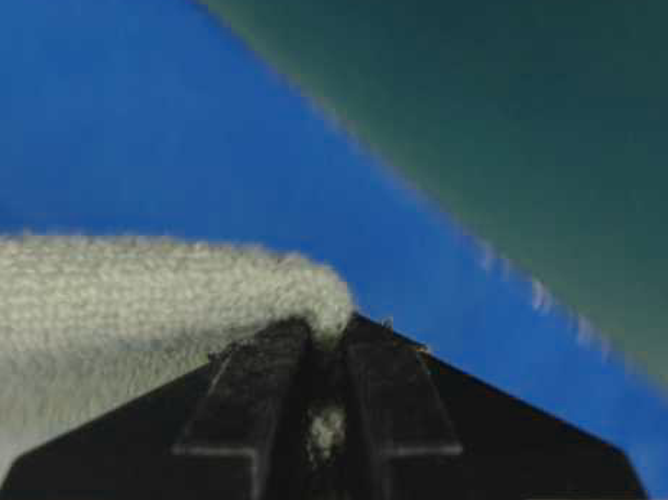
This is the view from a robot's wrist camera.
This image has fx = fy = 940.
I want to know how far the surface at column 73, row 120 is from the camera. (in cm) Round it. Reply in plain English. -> Roughly 47 cm from the viewpoint.
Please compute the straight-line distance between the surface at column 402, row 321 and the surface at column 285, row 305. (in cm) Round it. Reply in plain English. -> The distance is about 34 cm.
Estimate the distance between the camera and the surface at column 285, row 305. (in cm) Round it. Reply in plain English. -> That's 15 cm.
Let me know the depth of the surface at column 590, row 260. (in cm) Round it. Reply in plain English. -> Maybe 47 cm.
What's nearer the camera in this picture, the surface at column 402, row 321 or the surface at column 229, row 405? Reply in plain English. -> Looks like the surface at column 229, row 405.
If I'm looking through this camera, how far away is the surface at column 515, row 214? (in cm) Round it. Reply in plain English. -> That's 47 cm.
